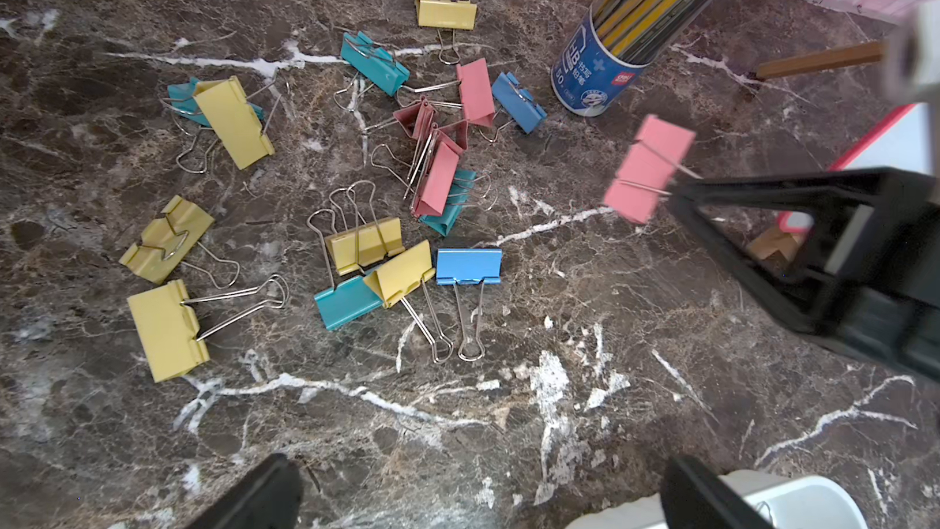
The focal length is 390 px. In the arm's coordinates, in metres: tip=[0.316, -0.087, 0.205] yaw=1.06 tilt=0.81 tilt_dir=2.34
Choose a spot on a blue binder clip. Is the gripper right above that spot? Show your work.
Blue binder clip: at (349, 300)
Spot straight below the gripper: (402, 414)
Gap right in the image: about -0.041 m
Gap up in the image: about 0.070 m
Image right, in the arm's axes = (cos(yaw), sin(yaw)) = (cos(1.06), sin(1.06)) = (0.489, 0.872)
Image up, in the arm's axes = (-sin(yaw), cos(yaw)) = (-0.872, 0.489)
Move = gap right * image right + gap up * image up = -0.041 * (0.489, 0.872) + 0.070 * (-0.872, 0.489) = (-0.081, -0.002) m
Goal = tip + move = (0.316, -0.087) + (-0.081, -0.002) = (0.235, -0.089) m
Distance to move = sqrt((-0.081)^2 + (-0.002)^2) = 0.081 m
Lined up (within 0.02 m)? 0.081 >= 0.02, so no
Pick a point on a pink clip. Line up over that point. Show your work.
Pink clip: at (476, 91)
Spot straight below the gripper: (402, 414)
Gap right in the image: about 0.046 m
Gap up in the image: about 0.240 m
Image right, in the arm's axes = (cos(yaw), sin(yaw)) = (cos(1.06), sin(1.06)) = (0.489, 0.872)
Image up, in the arm's axes = (-sin(yaw), cos(yaw)) = (-0.872, 0.489)
Move = gap right * image right + gap up * image up = 0.046 * (0.489, 0.872) + 0.240 * (-0.872, 0.489) = (-0.187, 0.157) m
Goal = tip + move = (0.316, -0.087) + (-0.187, 0.157) = (0.129, 0.070) m
Distance to move = sqrt((-0.187)^2 + 0.157^2) = 0.244 m
Lined up to begin with (within 0.02 m)? 0.244 >= 0.02, so no
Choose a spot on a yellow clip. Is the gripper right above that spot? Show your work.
Yellow clip: at (176, 231)
Spot straight below the gripper: (402, 414)
Gap right in the image: about -0.146 m
Gap up in the image: about 0.106 m
Image right, in the arm's axes = (cos(yaw), sin(yaw)) = (cos(1.06), sin(1.06)) = (0.489, 0.872)
Image up, in the arm's axes = (-sin(yaw), cos(yaw)) = (-0.872, 0.489)
Move = gap right * image right + gap up * image up = -0.146 * (0.489, 0.872) + 0.106 * (-0.872, 0.489) = (-0.164, -0.075) m
Goal = tip + move = (0.316, -0.087) + (-0.164, -0.075) = (0.152, -0.162) m
Distance to move = sqrt((-0.164)^2 + (-0.075)^2) = 0.180 m
Lined up (within 0.02 m)? 0.180 >= 0.02, so no
